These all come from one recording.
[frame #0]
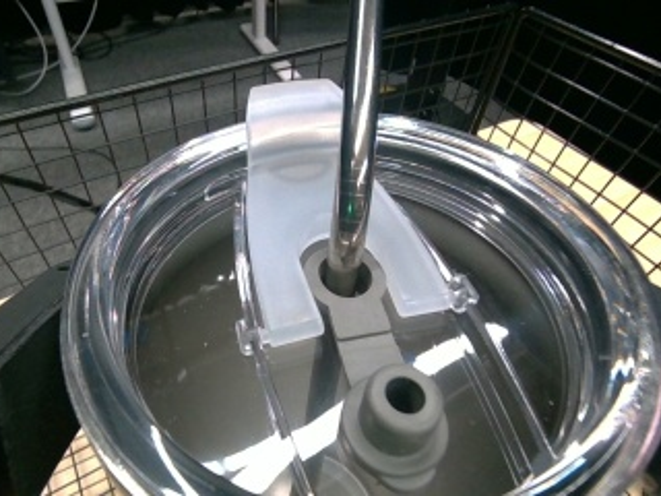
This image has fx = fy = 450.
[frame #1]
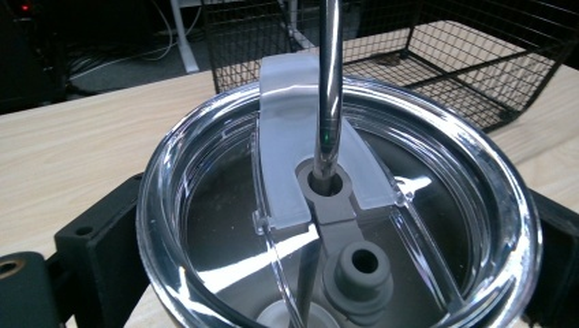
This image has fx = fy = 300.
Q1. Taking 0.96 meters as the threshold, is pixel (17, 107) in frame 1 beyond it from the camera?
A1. yes

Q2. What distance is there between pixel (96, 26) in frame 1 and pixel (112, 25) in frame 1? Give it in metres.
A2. Approximately 0.11 meters.

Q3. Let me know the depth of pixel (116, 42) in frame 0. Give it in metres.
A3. Roughly 1.73 meters.

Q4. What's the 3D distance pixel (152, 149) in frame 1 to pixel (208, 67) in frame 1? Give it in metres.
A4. 1.52 meters or so.

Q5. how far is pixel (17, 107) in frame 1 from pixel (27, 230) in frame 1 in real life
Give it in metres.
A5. About 1.42 meters.

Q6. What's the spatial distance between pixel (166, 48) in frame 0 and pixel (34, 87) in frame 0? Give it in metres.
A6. Roughly 0.52 meters.

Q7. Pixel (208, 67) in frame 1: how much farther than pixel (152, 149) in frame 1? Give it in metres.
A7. 1.38 meters behind.

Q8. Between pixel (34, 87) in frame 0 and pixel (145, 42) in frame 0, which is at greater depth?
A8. Pixel (145, 42) in frame 0 is the more distant one.

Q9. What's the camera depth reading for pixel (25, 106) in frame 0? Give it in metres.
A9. Depth: 1.40 meters.

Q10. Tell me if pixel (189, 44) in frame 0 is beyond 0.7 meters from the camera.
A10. yes

